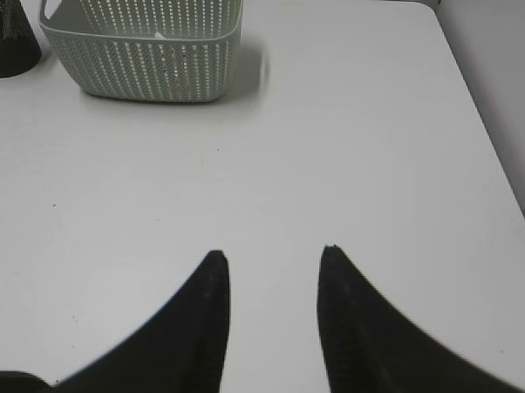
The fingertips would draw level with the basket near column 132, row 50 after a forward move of 13.9 inches.
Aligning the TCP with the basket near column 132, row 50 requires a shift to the left.
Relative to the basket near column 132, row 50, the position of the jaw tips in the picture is lower.
